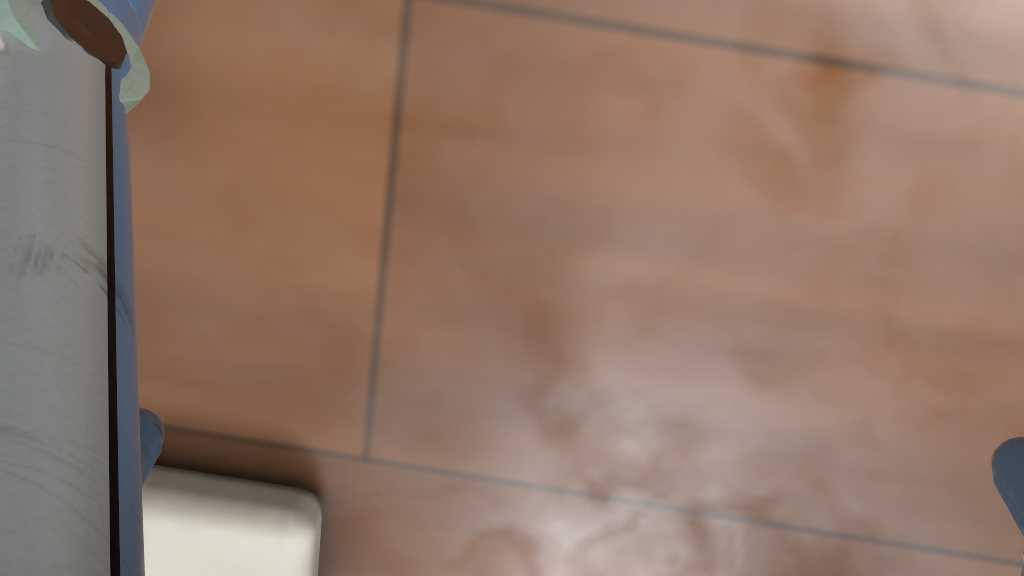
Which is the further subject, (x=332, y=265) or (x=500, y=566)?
(x=500, y=566)

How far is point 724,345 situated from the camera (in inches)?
9.54

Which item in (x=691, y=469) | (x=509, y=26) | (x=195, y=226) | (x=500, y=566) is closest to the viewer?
(x=509, y=26)

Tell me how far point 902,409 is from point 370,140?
0.168 meters

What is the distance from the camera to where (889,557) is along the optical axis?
0.271 meters

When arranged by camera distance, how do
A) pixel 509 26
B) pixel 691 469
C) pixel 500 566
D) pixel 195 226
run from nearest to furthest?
pixel 509 26 → pixel 195 226 → pixel 691 469 → pixel 500 566

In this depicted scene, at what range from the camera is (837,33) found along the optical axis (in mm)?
205

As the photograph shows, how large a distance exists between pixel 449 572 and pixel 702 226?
0.471 ft

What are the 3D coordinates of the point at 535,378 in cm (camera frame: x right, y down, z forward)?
(0.7, 2.6, 25.1)

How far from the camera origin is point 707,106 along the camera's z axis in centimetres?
21.4

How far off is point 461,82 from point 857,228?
110 mm

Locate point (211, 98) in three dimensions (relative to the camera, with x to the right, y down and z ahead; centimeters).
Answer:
(-7.7, -4.9, 22.1)

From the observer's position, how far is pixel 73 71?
0.219ft

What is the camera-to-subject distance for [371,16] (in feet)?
0.688

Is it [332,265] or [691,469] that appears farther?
[691,469]

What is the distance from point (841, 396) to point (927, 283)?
4.0 cm

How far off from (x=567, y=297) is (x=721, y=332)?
0.146 feet

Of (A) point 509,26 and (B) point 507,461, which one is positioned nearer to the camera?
(A) point 509,26

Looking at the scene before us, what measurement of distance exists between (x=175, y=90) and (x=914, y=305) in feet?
0.669

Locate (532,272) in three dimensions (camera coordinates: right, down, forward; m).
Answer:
(0.006, -0.004, 0.236)

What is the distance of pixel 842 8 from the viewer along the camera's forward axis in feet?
0.664

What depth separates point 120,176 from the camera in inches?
2.59

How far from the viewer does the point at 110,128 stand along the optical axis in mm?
67
